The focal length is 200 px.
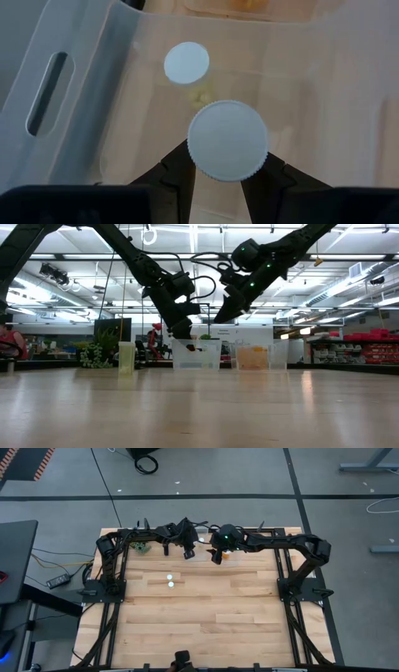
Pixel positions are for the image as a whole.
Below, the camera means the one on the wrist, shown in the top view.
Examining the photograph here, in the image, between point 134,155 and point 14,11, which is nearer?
point 134,155

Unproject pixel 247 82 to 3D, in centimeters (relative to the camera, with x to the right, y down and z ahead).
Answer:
(3.9, -2.7, 17.1)

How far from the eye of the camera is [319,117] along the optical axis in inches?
6.16

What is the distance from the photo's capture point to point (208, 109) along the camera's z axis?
0.225ft

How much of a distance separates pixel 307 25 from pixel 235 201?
159mm

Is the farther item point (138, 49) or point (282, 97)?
point (138, 49)

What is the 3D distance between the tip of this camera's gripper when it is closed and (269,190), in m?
0.045

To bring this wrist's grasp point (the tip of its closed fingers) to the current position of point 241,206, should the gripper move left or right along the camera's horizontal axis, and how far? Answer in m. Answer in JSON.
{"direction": "right", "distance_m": 0.021}

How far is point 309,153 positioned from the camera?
5.99 inches

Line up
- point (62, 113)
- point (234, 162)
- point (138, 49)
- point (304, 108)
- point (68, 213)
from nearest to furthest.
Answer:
point (68, 213)
point (234, 162)
point (62, 113)
point (304, 108)
point (138, 49)

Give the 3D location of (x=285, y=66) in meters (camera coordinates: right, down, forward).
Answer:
(0.071, -0.041, 0.170)

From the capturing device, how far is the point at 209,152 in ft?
0.212

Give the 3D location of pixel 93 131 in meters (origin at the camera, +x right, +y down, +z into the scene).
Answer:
(-0.092, 0.014, 0.173)

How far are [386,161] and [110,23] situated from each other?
23.1 centimetres

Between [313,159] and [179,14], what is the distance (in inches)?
6.87

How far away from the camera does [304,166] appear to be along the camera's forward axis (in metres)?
0.151

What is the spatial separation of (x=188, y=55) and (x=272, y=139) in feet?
0.310

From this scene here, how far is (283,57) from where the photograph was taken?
0.562 ft

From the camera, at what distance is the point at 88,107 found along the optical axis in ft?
0.540

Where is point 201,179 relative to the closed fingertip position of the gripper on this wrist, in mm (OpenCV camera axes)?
(-9, 32, 50)

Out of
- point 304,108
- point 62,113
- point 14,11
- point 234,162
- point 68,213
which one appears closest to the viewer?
point 68,213

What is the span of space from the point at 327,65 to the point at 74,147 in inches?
8.38

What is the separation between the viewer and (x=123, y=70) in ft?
0.621

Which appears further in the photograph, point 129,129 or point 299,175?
point 129,129

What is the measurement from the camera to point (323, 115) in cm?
15.6

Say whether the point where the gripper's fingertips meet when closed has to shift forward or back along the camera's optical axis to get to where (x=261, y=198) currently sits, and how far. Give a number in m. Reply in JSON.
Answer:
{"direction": "back", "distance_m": 0.036}
